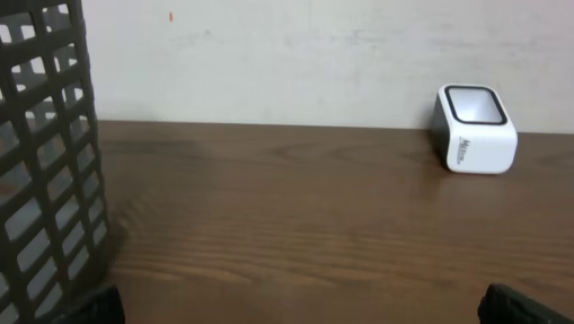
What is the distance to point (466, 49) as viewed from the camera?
55.2 centimetres

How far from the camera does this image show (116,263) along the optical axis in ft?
1.10

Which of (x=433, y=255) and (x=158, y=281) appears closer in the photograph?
(x=158, y=281)

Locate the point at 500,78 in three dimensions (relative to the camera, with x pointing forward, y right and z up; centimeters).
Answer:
(57.1, 33.7, 13.2)

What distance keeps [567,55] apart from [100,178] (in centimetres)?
65.8

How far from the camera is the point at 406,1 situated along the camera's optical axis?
527 millimetres

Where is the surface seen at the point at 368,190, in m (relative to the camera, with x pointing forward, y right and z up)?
(0.446, 0.100, -0.035)

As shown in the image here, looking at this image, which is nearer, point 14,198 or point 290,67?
point 14,198

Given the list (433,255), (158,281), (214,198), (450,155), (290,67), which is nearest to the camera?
(158,281)

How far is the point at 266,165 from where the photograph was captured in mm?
499

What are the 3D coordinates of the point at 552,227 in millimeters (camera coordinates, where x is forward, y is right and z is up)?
(385, 289, -71)

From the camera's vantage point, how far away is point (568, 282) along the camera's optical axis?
0.32 m

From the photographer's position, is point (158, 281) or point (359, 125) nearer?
point (158, 281)

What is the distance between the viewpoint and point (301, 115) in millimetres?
615

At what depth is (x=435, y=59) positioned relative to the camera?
0.56 m

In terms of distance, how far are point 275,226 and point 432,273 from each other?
0.16 meters

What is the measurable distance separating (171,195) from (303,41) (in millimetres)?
303

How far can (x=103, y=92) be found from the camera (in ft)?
2.03

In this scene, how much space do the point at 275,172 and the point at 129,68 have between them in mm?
310

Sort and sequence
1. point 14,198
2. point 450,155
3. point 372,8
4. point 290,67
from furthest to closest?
point 290,67 → point 372,8 → point 450,155 → point 14,198

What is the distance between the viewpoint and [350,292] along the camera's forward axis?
0.31 m

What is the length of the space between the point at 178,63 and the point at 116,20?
0.347 feet

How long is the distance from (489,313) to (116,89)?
0.64 metres
